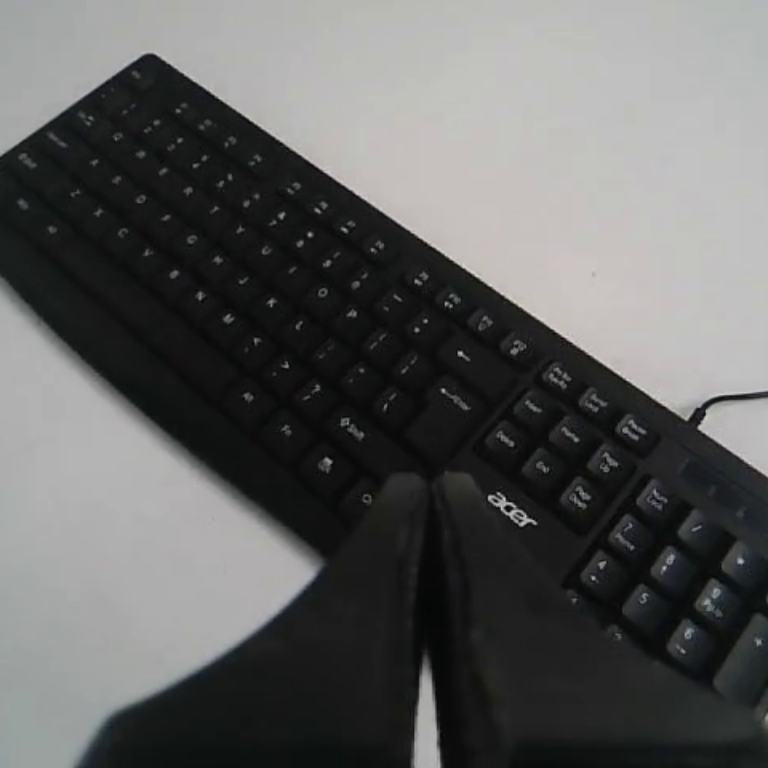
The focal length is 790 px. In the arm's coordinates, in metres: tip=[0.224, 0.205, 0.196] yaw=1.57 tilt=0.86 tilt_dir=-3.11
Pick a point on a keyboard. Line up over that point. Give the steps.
Keyboard: pixel (317, 352)
Going straight down, the gripper lands at: (425, 700)
Offset right in the picture ≈ -0.050 m
Offset up in the picture ≈ 0.141 m
Picture right, in the arm's axes = (cos(yaw), sin(yaw)) = (cos(1.57), sin(1.57)) = (0.001, 1.000)
Picture up, in the arm's axes = (-sin(yaw), cos(yaw)) = (-1.000, 0.001)
Move = offset right × picture right + offset up × picture up = -0.050 × (0.001, 1.000) + 0.141 × (-1.000, 0.001) = (-0.141, -0.050) m
Target = tip + move = (0.224, 0.205) + (-0.141, -0.050) = (0.083, 0.155) m
Distance to move = √((-0.141)² + (-0.050)²) = 0.150 m
Lined up before the move (within 0.02 m)? 0.150 ≥ 0.02, so no
